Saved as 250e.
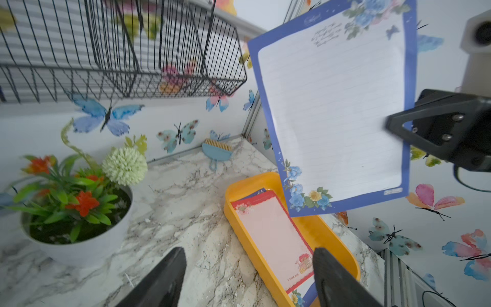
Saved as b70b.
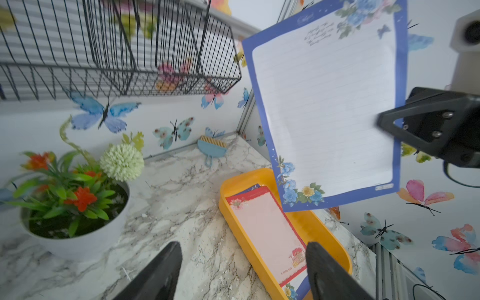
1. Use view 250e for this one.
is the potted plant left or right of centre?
Left.
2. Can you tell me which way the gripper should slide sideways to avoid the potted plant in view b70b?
Right.
